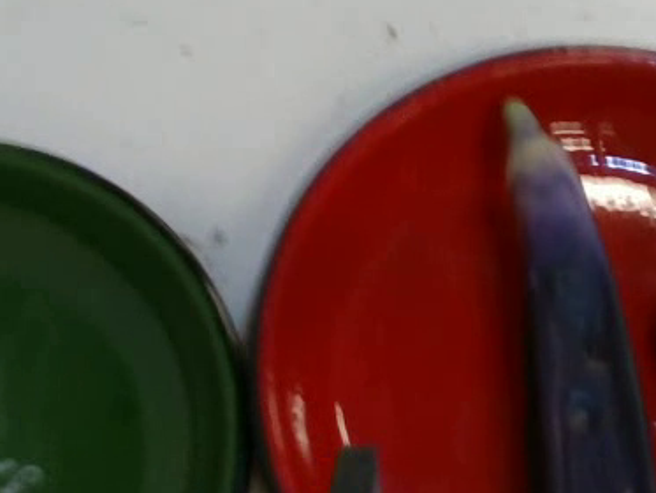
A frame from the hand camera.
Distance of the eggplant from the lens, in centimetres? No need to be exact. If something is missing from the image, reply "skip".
about 34 cm
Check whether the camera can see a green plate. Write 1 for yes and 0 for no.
1
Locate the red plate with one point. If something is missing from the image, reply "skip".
(x=382, y=344)
